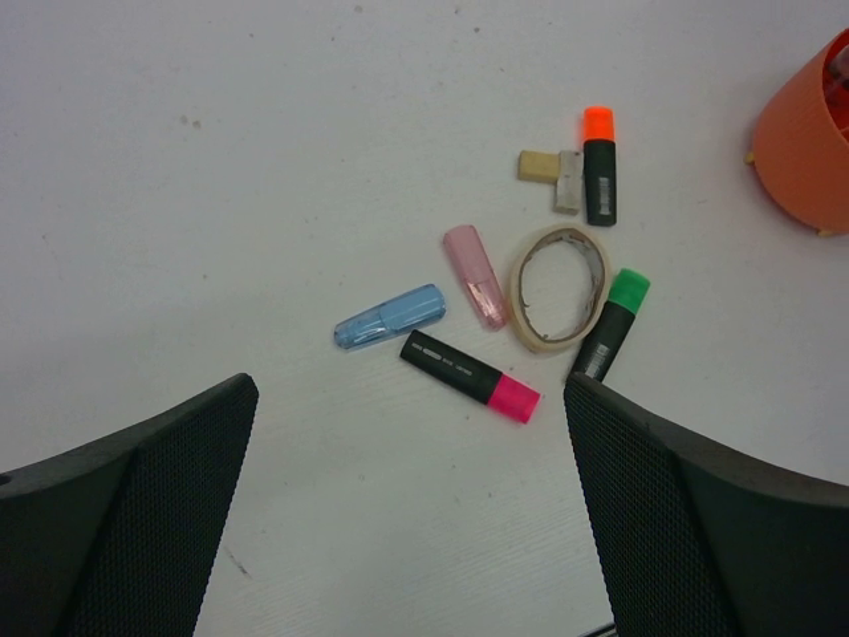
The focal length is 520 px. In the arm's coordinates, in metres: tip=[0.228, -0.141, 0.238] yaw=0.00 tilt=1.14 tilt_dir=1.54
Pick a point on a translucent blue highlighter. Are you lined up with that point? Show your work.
Translucent blue highlighter: at (419, 305)
Spot straight below the gripper: (393, 452)
Gap right in the picture ~ 0.016 m
Gap up in the picture ~ 0.104 m
Picture right, in the arm's axes = (cos(yaw), sin(yaw)) = (cos(0.00), sin(0.00)) = (1.000, 0.000)
Picture up, in the arm's axes = (-sin(yaw), cos(yaw)) = (0.000, 1.000)
Move = gap right * picture right + gap up * picture up = 0.016 * (1.000, 0.000) + 0.104 * (0.000, 1.000) = (0.016, 0.104) m
Goal = tip + move = (0.228, -0.141) + (0.016, 0.104) = (0.244, -0.037) m
Length of the move = sqrt(0.016**2 + 0.104**2) = 0.105 m
Lined up (within 0.02 m)? 0.105 >= 0.02, so no
